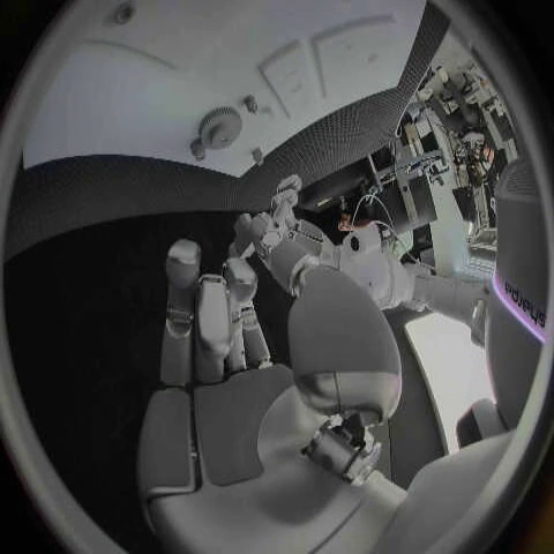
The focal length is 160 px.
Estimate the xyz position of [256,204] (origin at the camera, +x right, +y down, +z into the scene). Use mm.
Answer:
(-69, -247, 647)

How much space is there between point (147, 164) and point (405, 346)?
2.88 meters

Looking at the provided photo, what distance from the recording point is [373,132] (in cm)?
33.8

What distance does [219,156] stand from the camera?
24.1 centimetres

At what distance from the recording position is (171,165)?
0.20 m

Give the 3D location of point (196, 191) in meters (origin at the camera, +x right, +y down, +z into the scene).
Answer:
(-0.175, -0.157, 0.313)

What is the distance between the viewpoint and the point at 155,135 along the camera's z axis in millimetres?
128

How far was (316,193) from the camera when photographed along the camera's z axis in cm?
135.7

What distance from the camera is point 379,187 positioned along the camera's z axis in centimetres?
95.7

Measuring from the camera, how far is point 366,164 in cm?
104.8

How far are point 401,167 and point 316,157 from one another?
39.35 inches

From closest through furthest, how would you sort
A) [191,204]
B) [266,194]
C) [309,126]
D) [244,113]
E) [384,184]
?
1. [244,113]
2. [309,126]
3. [191,204]
4. [266,194]
5. [384,184]

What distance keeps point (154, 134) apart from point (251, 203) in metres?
0.49

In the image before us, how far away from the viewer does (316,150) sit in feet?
1.24

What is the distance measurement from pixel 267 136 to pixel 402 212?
4.257 ft

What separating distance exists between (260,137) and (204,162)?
10.6cm

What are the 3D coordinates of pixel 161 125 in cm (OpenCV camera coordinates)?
(-13.2, -14.2, 12.1)

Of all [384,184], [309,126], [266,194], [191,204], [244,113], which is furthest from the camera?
[384,184]

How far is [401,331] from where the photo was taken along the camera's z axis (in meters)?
1.89

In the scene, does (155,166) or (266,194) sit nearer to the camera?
(155,166)

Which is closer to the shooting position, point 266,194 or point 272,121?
point 272,121

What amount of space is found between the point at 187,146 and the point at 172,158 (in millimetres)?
30

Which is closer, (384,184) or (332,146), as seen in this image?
(332,146)
